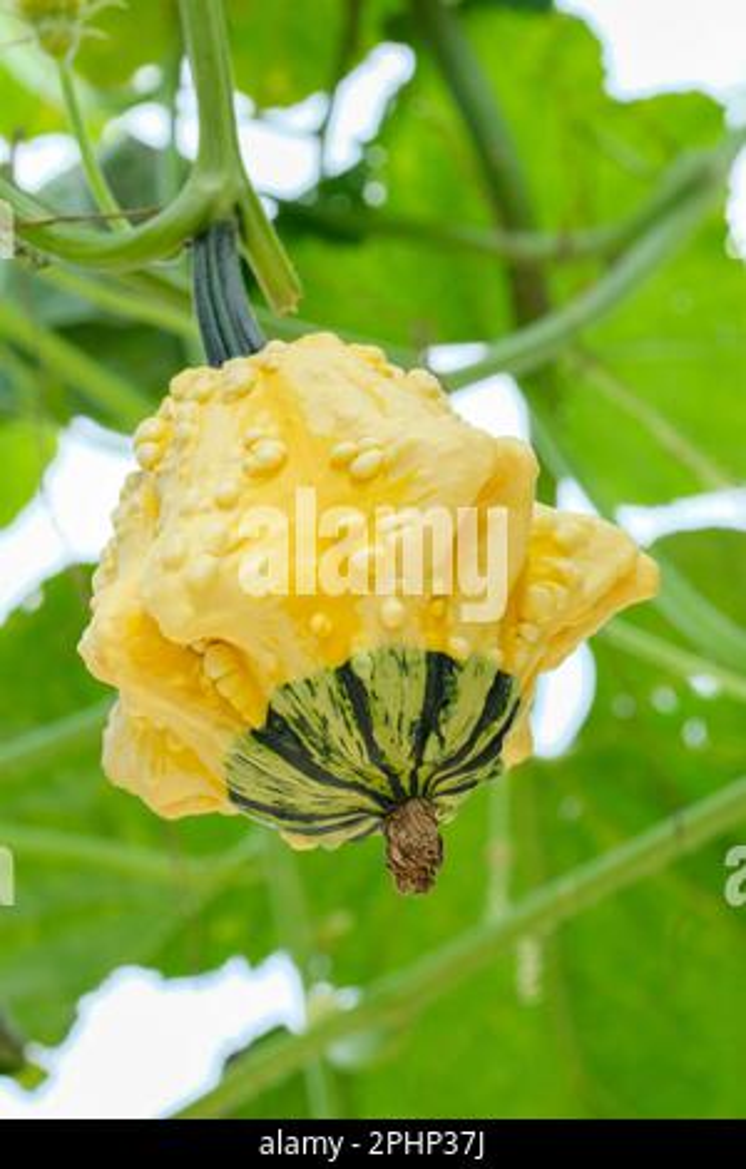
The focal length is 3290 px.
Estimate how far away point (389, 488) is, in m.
0.616
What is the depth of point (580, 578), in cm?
63.4
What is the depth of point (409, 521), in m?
0.611
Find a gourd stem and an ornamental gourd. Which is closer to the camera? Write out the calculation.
Gourd stem: pixel (88, 150), depth ≈ 70.9 cm
Ornamental gourd: pixel (326, 657), depth ≈ 61.6 cm
Compare the depths: 61.6 < 70.9
Closer to the camera: ornamental gourd
